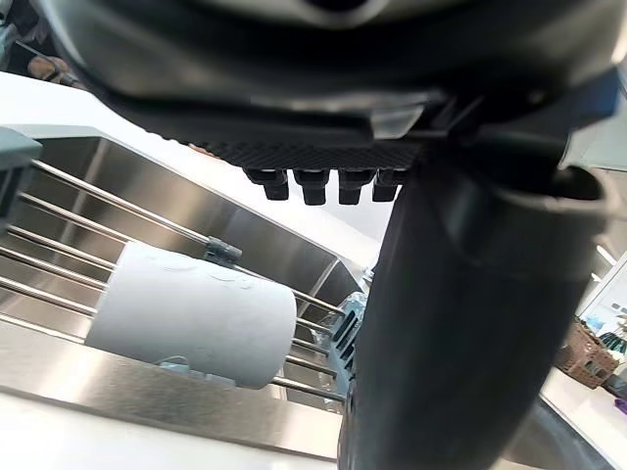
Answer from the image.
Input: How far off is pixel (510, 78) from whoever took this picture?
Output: 42mm
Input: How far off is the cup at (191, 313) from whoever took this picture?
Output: 158mm
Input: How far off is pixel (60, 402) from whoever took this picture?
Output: 101mm
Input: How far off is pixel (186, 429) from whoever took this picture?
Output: 116mm
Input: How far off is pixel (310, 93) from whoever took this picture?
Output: 46mm
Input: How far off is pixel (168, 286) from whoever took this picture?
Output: 158mm
